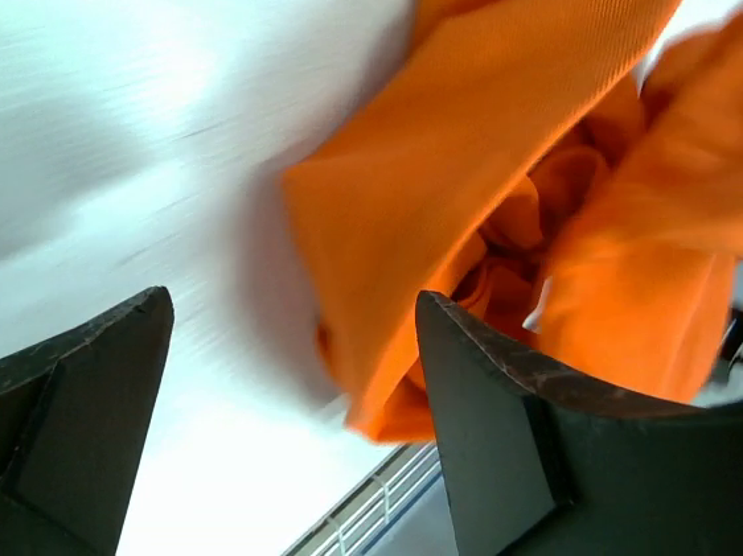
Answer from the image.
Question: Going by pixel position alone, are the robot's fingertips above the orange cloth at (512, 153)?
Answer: No.

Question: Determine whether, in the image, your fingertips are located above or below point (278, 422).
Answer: Above.

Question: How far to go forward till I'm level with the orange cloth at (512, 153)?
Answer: Approx. 7.1 cm.

